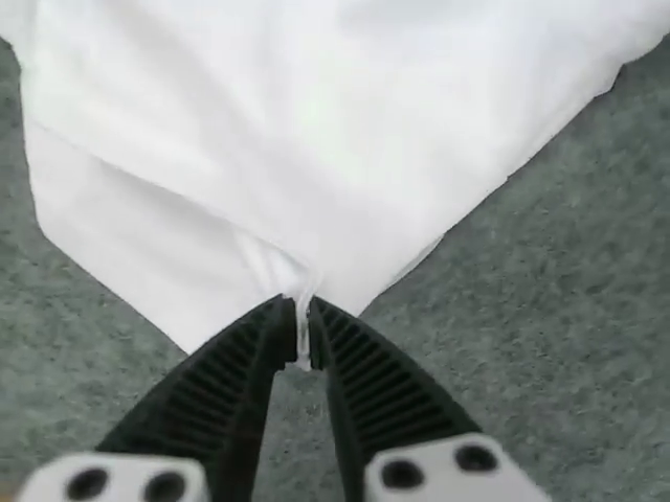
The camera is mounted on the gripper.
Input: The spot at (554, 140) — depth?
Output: Roughly 163 mm
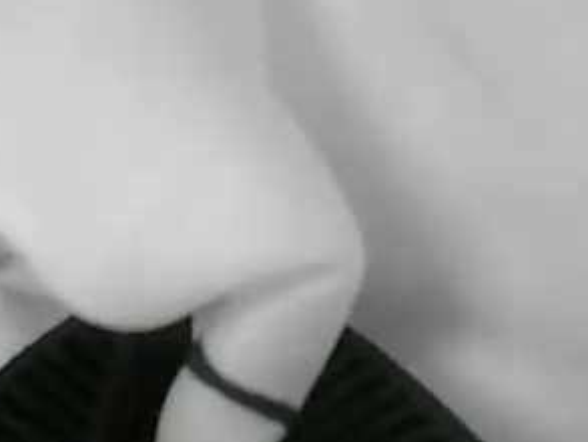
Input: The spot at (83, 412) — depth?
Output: Roughly 104 mm
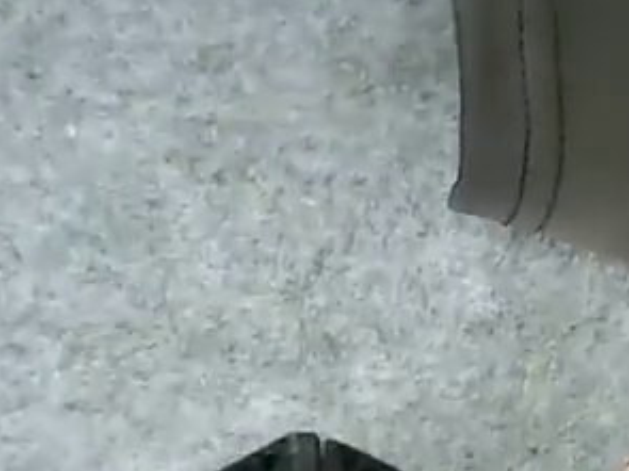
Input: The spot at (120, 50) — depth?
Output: Roughly 199 mm
